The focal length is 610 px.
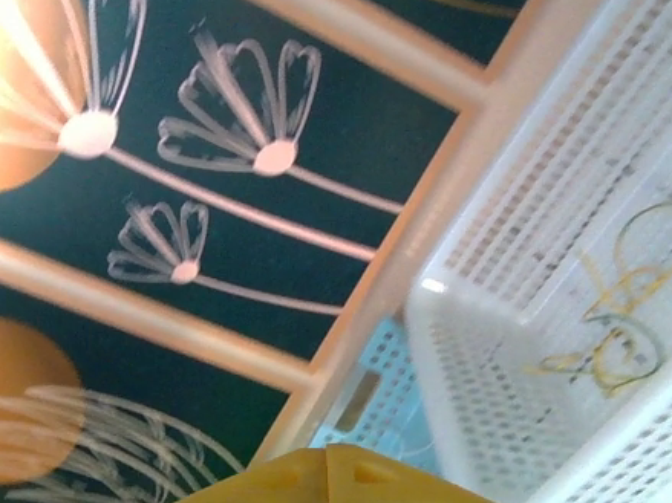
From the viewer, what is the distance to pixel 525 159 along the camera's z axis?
471 millimetres

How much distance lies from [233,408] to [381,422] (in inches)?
6.67

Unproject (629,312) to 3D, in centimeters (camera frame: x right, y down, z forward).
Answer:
(20.2, 4.2, 42.1)

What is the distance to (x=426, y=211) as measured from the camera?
23.84 inches

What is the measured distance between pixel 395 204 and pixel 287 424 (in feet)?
0.946

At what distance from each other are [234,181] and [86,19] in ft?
0.614

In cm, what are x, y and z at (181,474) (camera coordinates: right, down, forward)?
(-18.5, 26.7, 71.1)

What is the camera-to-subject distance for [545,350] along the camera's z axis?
483mm

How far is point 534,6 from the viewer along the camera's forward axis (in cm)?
53.7

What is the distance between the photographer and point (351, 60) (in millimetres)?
539

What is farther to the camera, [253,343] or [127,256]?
[253,343]

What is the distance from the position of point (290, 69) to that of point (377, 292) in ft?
0.797

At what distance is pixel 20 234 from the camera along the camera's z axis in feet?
1.877

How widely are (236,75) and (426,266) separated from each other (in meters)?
0.237

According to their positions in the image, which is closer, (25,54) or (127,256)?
(25,54)

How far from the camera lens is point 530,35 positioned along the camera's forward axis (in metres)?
0.547

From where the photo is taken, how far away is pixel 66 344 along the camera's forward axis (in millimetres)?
625

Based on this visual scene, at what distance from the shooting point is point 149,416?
67.2 cm

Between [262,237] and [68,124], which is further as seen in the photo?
[262,237]

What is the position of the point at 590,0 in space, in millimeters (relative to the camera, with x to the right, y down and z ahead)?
(223, -220, 539)

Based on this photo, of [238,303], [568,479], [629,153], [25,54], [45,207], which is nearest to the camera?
[568,479]

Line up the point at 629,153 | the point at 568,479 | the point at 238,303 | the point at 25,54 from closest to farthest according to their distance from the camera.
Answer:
the point at 568,479
the point at 629,153
the point at 25,54
the point at 238,303

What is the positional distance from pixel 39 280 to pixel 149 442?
0.229 m
